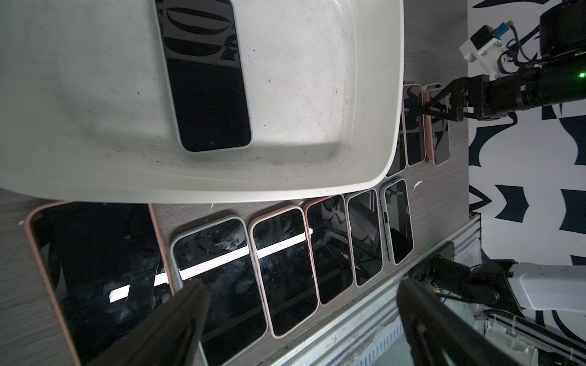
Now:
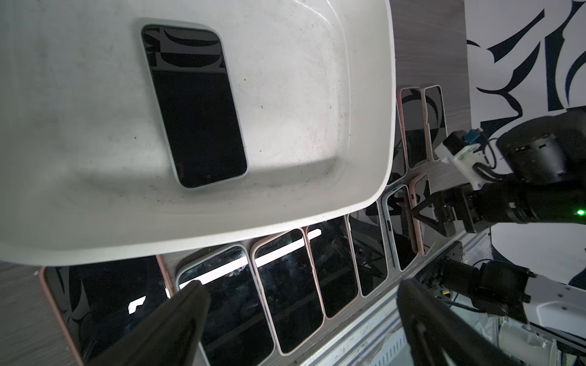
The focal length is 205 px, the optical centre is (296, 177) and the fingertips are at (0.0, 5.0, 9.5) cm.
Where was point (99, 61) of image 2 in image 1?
[106, 8]
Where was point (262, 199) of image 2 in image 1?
[264, 172]
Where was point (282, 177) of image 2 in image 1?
[285, 155]
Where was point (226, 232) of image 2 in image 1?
[229, 191]
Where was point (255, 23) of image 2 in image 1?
out of view
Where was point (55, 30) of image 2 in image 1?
out of view
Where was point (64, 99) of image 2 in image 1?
[66, 42]
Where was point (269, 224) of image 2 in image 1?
[273, 190]
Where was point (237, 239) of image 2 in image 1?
[240, 203]
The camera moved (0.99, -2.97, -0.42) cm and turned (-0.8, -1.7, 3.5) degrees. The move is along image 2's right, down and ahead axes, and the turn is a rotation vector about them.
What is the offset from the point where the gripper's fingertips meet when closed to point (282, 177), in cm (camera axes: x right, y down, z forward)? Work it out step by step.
Same point in image 1: (285, 155)
Lens distortion: small
Without the rotation = (285, 155) rotated by (0.8, 1.7, -3.5) degrees = (290, 153)
Shift in y = 153 - 177 = -24 px
Pixels from centre = 153 - 177 = -24 px
Depth = (focal length * move down - pixels from centre * move ahead) / shift = (205 * (-2.97) - (-24) * (-0.42)) / (-24) = (-608.85 - 10.08) / (-24) = -618.93 / (-24) = 25.8 cm
Right of the camera = (x - centre x) * depth / focal length = (282 - 296) * 25.8 / 205 = -1.8 cm
Down from the camera = (y - centre y) * depth / focal length = (177 - 177) * 25.8 / 205 = 0.0 cm
Offset = (right, down, depth) - fingertips = (-1.8, 0.0, 25.8) - (0.0, 5.0, 9.5) = (-1.8, -5.0, 16.3) cm
Is that point where the fingertips would close? no
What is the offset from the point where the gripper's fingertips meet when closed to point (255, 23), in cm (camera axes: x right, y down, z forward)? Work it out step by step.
Same point in image 1: out of view, so can't triangulate
Depth ≈ 24.0 cm
Right of the camera ≈ -4.8 cm
Down from the camera ≈ -16.9 cm
Offset = (right, down, depth) - fingertips = (-4.8, -16.9, 24.0) - (0.0, 5.0, 9.5) = (-4.8, -21.9, 14.5) cm
Is that point where the fingertips would close? no
